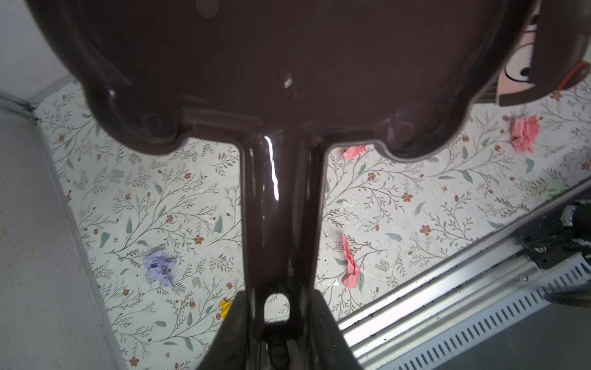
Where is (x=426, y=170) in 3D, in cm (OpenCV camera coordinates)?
(28.5, -2.4, 39.5)

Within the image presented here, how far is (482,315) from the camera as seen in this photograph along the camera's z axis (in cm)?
36.0

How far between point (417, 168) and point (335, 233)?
198 mm

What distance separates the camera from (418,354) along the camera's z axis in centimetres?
36.3

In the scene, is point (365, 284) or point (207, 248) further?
point (207, 248)

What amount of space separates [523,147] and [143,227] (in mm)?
745

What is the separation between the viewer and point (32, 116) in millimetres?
492

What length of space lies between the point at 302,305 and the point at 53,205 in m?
0.677

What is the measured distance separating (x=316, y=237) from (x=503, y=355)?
20.57 inches

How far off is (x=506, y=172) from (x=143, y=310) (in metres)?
0.738

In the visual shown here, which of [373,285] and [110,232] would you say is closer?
[373,285]

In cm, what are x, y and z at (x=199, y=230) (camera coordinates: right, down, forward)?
(-15.9, 8.9, 42.5)

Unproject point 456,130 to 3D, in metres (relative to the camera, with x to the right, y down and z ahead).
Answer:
(0.064, -0.018, 0.074)

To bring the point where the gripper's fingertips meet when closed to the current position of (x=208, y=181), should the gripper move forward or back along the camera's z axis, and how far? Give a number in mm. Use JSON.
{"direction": "forward", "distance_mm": 340}

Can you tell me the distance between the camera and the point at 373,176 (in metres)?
0.403

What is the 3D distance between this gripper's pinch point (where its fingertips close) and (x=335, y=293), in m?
0.343

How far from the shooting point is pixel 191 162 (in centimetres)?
44.2

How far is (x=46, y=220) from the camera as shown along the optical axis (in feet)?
1.531

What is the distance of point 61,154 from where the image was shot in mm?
474

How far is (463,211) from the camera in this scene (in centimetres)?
38.2

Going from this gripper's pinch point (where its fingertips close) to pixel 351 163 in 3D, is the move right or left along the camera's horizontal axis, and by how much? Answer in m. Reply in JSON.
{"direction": "right", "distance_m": 0.146}

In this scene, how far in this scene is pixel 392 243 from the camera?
0.387m

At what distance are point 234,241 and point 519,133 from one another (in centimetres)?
56.5

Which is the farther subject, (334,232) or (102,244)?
(102,244)

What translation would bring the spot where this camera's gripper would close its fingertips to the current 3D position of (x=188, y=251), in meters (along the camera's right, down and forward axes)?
(-0.181, 0.078, 0.328)
